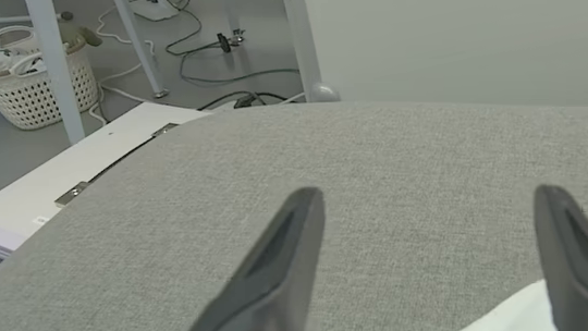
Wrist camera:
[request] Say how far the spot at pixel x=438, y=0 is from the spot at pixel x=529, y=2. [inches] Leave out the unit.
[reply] 3.9
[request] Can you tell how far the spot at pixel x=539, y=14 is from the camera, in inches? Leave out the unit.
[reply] 20.4
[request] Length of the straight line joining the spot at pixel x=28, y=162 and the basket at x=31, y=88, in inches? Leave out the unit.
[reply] 7.0
